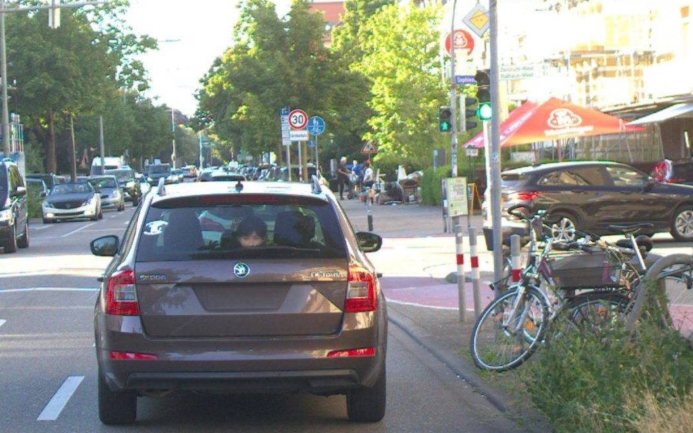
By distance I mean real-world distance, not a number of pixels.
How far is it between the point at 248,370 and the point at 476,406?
2.89 m

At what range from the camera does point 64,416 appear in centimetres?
1410

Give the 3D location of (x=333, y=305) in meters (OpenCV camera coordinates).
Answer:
(-0.07, 0.48, 12.42)

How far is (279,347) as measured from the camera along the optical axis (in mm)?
12222

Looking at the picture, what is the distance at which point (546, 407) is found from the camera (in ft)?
42.4

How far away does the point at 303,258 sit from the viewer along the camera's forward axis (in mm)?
12394

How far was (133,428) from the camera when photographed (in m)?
12.8

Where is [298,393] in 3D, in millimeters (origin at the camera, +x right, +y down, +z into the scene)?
(-262, 966, 12362)

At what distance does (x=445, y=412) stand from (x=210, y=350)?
254 centimetres

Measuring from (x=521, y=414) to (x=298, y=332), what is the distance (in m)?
2.42

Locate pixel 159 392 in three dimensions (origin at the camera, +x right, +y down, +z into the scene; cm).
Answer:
(-102, 96, 1232)

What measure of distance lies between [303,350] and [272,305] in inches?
11.8

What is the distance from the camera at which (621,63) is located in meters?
74.9

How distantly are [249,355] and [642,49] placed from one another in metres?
63.6

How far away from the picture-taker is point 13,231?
4426 cm

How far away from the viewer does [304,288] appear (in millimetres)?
12333

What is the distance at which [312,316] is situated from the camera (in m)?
12.4

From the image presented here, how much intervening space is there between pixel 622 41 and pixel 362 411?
205ft
